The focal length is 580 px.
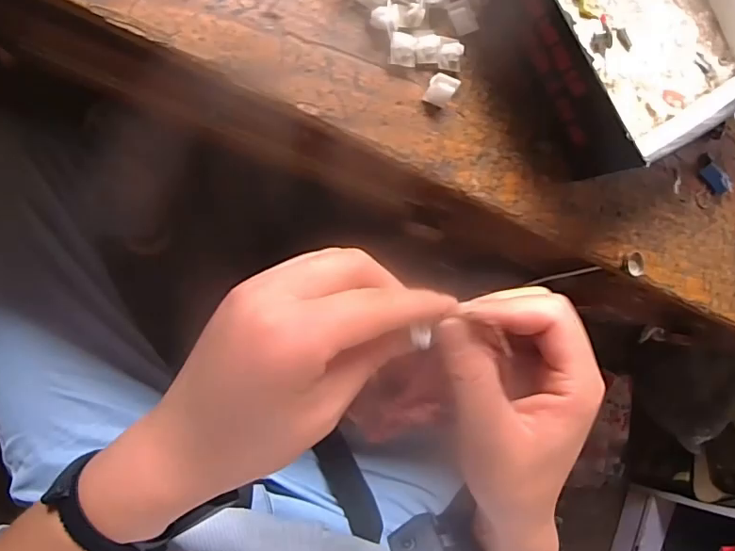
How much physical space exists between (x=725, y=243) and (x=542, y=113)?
0.211 metres

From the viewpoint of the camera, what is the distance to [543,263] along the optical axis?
20.76 inches

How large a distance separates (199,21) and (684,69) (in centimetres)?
35.8

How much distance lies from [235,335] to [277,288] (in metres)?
0.028

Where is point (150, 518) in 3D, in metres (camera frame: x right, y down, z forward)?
(-0.100, 0.113, 0.237)

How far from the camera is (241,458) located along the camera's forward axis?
0.744ft

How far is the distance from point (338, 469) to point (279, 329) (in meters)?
0.362

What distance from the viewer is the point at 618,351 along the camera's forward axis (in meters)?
1.265

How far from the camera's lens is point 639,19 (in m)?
0.368

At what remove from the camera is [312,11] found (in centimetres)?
28.9

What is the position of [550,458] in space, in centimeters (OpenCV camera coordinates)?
(8.1, 8.7, 25.0)

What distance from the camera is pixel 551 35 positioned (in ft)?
0.951

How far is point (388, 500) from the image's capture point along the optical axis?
519 millimetres

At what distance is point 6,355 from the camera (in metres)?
0.442

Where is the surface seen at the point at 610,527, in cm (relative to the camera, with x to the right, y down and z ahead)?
(63.5, 71.7, 139.5)

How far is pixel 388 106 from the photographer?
30.6cm
